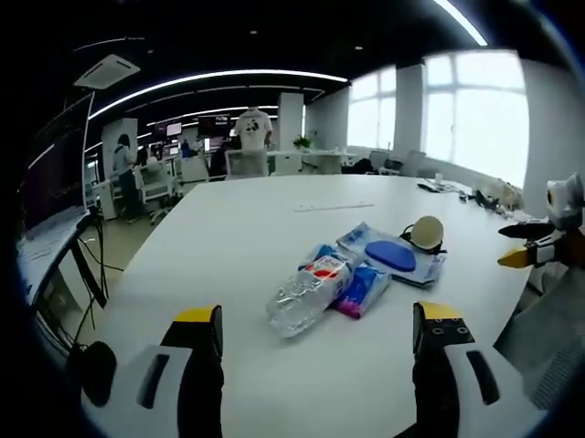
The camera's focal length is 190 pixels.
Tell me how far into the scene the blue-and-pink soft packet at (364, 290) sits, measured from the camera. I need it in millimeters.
256 millimeters
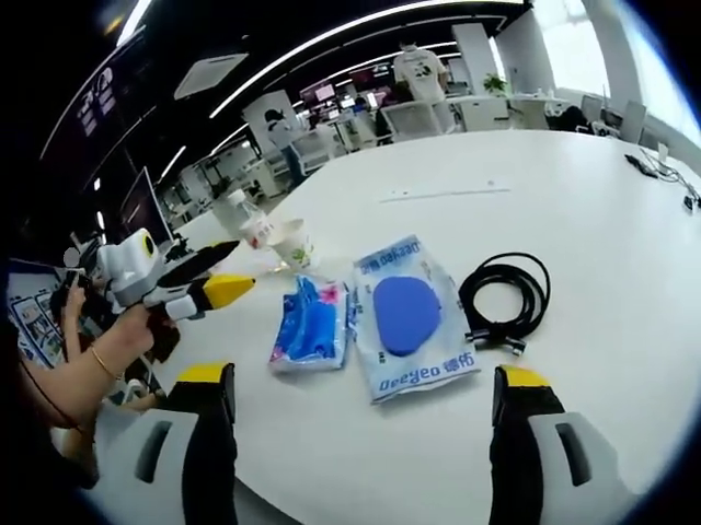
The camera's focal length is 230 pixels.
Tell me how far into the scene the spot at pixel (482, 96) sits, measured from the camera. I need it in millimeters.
2081 millimeters
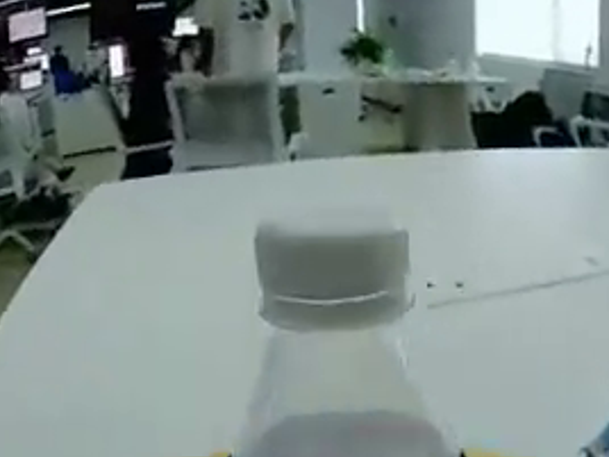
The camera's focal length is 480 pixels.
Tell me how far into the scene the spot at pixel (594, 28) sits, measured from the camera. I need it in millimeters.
2772 millimeters
